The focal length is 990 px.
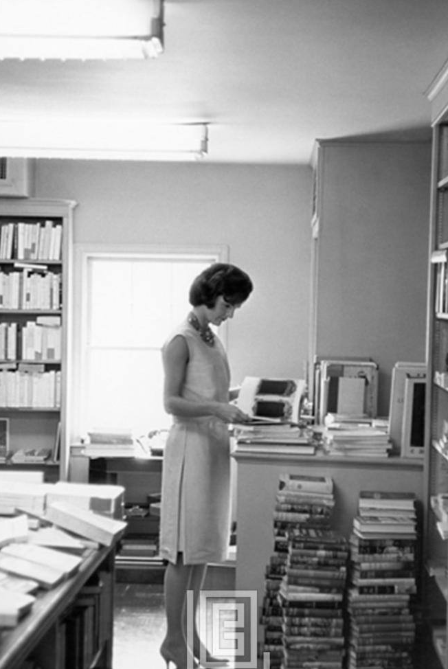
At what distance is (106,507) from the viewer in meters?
3.00

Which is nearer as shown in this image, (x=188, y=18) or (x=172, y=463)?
(x=188, y=18)

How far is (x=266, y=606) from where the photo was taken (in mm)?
4089

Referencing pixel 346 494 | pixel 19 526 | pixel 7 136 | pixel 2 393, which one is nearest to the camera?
pixel 19 526

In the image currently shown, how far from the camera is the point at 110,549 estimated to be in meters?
2.99

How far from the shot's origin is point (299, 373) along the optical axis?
23.0ft

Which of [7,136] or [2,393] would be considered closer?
[7,136]

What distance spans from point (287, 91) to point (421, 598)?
7.71 ft

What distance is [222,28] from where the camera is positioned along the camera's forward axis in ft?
11.5

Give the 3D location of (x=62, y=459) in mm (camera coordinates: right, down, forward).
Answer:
(-1076, 833, 6604)

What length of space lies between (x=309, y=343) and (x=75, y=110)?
8.22 feet

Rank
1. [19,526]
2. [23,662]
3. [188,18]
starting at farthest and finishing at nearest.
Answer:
[188,18] → [19,526] → [23,662]

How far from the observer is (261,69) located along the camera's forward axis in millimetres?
4134

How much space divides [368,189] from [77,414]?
105 inches

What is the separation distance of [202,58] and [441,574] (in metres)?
2.25

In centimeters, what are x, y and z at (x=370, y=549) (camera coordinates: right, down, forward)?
(59, 87, 398)

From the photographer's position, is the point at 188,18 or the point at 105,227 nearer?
the point at 188,18

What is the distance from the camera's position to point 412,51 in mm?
3798

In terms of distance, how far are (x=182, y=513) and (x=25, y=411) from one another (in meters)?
2.75

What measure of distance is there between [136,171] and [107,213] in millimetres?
360

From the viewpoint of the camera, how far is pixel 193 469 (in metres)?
4.28

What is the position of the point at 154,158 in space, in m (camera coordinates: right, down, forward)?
(-0.38, -0.97, 5.48)

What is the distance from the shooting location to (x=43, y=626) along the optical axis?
2.08 m
